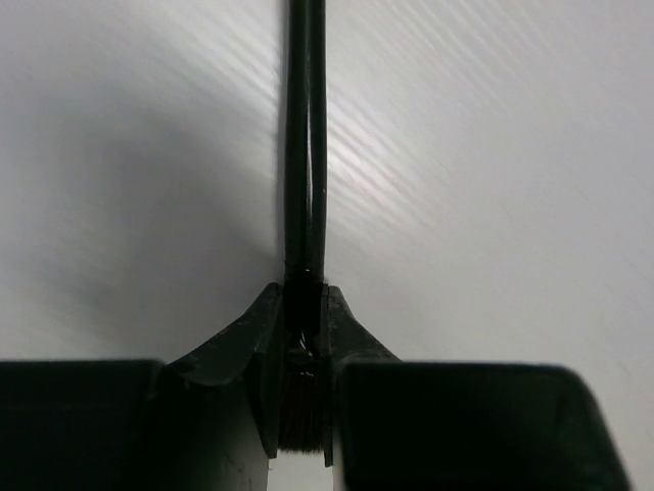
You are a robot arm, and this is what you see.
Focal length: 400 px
point (x=154, y=305) distance from lens (cm): 14
point (x=177, y=296) depth estimate (cm): 14
sensor-to-point (x=133, y=130) distance (cm): 12
point (x=221, y=239) z-depth (cm): 14
point (x=392, y=51) vs point (x=579, y=371) closest: point (x=392, y=51)
